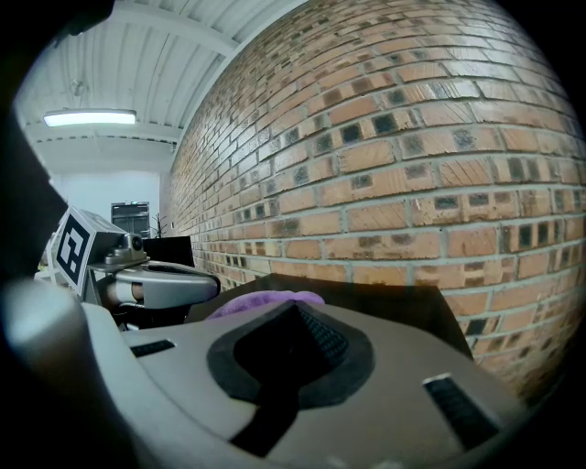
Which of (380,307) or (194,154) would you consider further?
(194,154)

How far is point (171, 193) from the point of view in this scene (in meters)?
1.751

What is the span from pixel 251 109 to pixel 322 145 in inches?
15.64

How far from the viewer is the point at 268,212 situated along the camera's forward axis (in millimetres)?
411

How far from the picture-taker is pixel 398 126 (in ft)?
0.618

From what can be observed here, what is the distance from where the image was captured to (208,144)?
0.694 metres

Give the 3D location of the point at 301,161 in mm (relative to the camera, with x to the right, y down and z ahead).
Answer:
(18, -175, 326)

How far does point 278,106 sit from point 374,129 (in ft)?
1.035

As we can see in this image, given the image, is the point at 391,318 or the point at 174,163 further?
the point at 174,163

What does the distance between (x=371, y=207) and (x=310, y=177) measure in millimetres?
155

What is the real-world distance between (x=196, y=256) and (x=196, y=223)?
28.5 cm

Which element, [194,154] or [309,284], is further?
[194,154]

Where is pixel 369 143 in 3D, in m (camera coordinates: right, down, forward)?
(0.150, -0.175, 0.229)

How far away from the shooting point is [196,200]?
85.1 centimetres

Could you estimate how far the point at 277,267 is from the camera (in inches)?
16.17

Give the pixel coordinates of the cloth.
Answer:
[266, 299]

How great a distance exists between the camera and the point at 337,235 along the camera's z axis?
29.2cm

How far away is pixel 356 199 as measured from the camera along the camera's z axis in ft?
0.854
